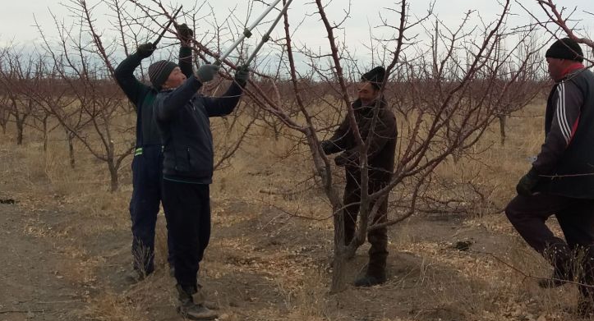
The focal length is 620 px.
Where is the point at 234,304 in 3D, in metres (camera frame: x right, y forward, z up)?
(-0.38, 3.73, -0.87)

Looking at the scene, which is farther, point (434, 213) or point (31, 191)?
point (31, 191)

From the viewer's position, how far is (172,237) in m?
3.39

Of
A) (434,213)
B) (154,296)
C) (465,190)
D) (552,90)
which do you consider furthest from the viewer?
(465,190)

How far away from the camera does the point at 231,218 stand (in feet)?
20.5

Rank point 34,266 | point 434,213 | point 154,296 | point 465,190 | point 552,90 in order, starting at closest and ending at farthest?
point 552,90 → point 154,296 → point 34,266 → point 434,213 → point 465,190

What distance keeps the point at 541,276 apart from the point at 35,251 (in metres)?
3.92

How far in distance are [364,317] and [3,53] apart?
9.89 m

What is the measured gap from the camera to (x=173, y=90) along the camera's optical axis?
317cm

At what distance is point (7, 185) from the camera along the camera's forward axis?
325 inches

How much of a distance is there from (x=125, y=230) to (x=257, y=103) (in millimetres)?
3194

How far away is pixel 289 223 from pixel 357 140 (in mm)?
2734

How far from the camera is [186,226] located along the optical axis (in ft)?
11.1

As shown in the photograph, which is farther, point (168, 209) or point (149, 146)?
point (149, 146)

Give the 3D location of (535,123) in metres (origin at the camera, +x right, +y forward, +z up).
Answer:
(6.19, 16.14, 0.96)

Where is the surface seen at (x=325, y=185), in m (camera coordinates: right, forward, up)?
(0.16, 3.40, -0.14)

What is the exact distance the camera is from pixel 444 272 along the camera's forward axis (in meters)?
4.17

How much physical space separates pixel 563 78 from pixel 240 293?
2.26 meters

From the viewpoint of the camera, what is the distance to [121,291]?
13.5 ft

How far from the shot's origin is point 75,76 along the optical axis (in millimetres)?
8932

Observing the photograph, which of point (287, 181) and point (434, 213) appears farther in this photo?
point (287, 181)

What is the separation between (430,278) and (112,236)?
2.96 metres

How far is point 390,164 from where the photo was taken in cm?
397
